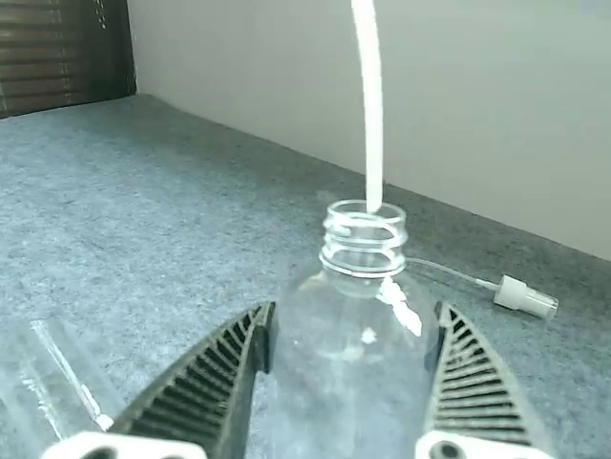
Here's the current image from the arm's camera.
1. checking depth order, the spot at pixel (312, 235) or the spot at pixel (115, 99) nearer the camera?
the spot at pixel (312, 235)
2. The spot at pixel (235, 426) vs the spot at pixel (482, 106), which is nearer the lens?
Going with the spot at pixel (235, 426).
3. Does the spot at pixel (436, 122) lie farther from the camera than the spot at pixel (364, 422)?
Yep
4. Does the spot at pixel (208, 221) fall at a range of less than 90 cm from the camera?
Yep
